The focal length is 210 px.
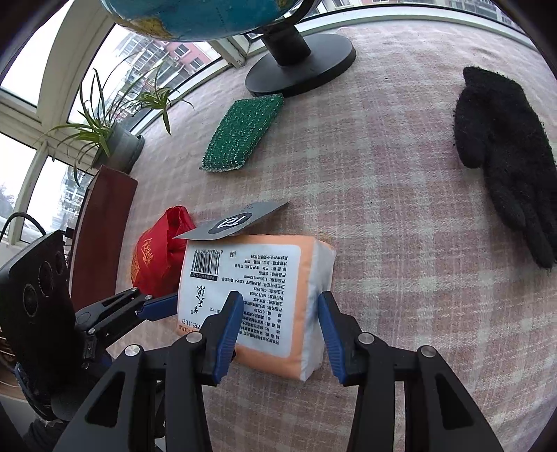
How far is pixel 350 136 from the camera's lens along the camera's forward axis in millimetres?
171

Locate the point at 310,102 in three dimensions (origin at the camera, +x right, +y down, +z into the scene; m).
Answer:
(0.035, -0.159, 0.206)

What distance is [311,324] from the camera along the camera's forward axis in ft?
0.358

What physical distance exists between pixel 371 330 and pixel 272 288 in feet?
0.252

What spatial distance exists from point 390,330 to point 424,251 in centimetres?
5.8

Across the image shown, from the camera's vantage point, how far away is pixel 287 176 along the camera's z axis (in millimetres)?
194

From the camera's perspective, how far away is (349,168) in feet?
0.543

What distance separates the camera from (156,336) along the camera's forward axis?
241 mm

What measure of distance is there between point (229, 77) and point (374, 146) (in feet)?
1.164

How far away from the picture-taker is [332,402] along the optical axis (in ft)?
0.410

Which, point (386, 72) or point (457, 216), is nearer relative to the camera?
point (457, 216)

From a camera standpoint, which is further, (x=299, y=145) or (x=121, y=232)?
(x=121, y=232)

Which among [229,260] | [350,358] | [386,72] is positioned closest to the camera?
[350,358]

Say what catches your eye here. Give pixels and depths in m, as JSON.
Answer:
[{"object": "brown board", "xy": [104, 226], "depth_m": 0.332}, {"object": "potted plant", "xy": [115, 139], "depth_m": 0.388}, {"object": "pack", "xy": [261, 278], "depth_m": 0.122}]

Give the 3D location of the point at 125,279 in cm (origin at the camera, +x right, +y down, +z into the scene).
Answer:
(-28.8, 7.1, 32.4)

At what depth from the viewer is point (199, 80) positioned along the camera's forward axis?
0.376m

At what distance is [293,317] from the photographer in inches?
4.30

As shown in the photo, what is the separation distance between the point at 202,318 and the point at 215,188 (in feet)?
0.522
